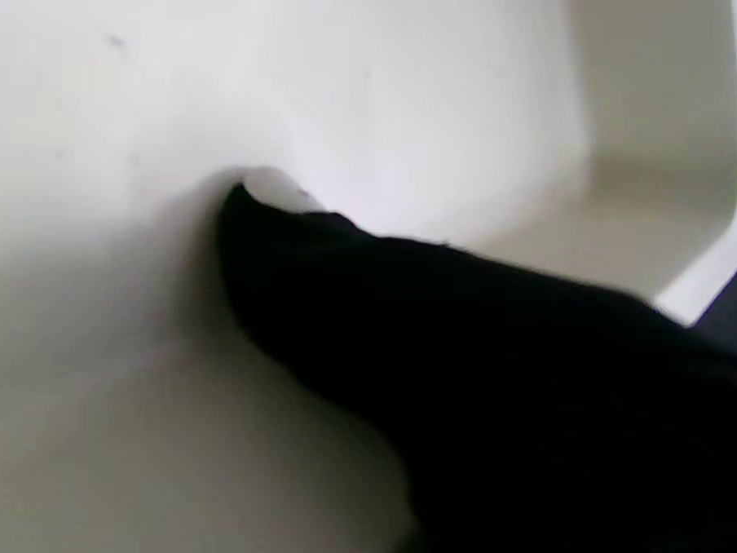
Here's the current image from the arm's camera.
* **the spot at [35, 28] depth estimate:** 99mm.
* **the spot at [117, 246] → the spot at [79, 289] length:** 14mm.
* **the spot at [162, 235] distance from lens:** 118mm.
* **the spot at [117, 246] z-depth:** 113mm.
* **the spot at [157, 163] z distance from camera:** 116mm.
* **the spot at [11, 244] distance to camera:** 102mm.
